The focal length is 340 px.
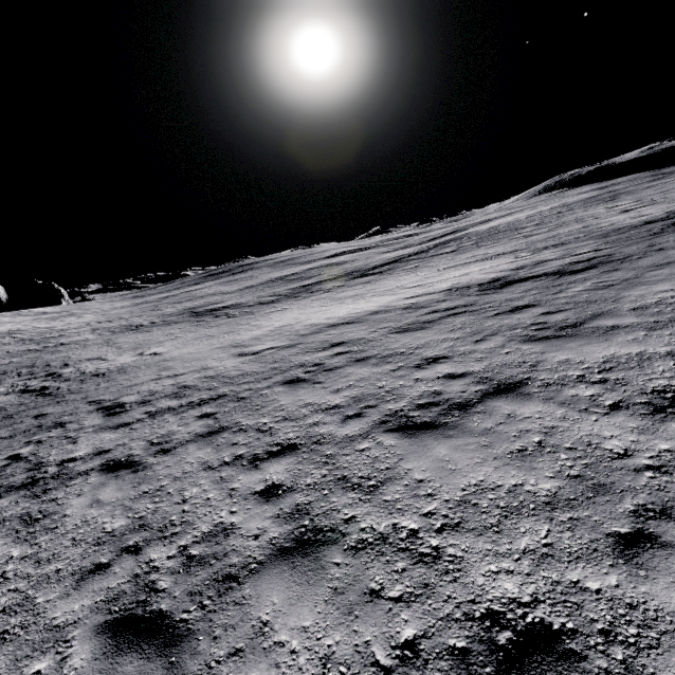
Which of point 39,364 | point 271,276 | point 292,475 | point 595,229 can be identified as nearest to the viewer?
point 292,475

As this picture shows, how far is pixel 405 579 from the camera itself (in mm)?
3124

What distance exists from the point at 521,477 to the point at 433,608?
182cm

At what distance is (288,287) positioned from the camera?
34281 millimetres

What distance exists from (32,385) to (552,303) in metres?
22.6

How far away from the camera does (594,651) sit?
2.31 metres

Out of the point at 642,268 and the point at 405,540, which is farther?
the point at 642,268

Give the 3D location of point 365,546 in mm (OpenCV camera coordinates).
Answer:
(294, 2207, 3571)

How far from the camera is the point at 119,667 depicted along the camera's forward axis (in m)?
3.03

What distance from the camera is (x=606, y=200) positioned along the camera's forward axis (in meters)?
26.5

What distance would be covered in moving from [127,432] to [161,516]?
4.43 meters

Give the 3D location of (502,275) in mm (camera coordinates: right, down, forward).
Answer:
(7299, -2741, 15045)

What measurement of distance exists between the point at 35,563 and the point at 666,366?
9.66 metres

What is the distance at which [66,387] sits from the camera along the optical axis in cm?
1493

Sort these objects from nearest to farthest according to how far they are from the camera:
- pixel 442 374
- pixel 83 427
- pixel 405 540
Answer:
1. pixel 405 540
2. pixel 442 374
3. pixel 83 427

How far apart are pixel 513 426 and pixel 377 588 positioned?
2931 mm

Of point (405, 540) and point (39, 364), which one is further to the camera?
point (39, 364)

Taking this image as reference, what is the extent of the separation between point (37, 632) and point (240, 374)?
7.45 m

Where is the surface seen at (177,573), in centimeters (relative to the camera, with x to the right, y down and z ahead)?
(-183, 269, 385)

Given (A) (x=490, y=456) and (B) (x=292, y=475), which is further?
(B) (x=292, y=475)

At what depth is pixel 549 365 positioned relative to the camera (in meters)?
6.29

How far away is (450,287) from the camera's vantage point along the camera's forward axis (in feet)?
52.1

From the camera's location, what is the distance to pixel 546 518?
3334mm
